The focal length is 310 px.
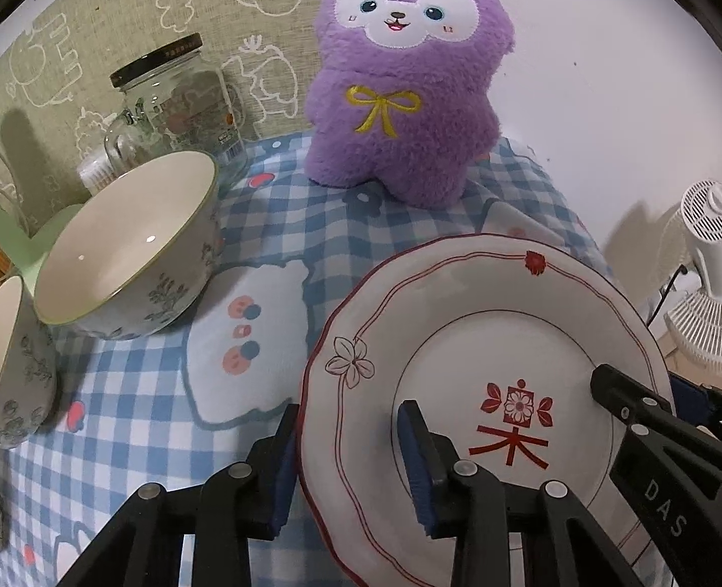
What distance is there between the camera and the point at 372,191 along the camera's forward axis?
214 millimetres

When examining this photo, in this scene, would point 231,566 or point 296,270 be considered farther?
point 296,270

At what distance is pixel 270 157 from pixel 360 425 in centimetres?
24.7

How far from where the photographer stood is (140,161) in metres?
0.172

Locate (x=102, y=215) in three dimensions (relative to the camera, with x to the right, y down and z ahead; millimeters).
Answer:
(-166, -58, 147)

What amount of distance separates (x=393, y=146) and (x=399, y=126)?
14 mm

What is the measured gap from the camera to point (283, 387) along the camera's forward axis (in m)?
0.138

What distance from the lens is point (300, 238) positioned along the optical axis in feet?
0.634

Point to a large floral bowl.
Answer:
[134,243]

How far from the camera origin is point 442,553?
0.078m

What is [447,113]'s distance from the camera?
15.8cm

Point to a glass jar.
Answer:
(178, 108)

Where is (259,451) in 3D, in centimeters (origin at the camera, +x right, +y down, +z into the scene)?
(-3.0, 4.6, 8.0)

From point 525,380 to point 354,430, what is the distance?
0.086 meters

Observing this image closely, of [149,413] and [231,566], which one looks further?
[149,413]

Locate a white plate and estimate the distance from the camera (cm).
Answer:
(470, 331), 14.4 cm

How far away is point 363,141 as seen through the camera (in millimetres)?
178

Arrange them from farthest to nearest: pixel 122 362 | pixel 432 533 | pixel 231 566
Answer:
pixel 122 362
pixel 432 533
pixel 231 566

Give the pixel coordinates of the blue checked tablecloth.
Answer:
(144,407)

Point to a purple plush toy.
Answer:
[406, 103]

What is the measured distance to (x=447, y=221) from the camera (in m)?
0.196

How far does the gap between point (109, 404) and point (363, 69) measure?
250 mm
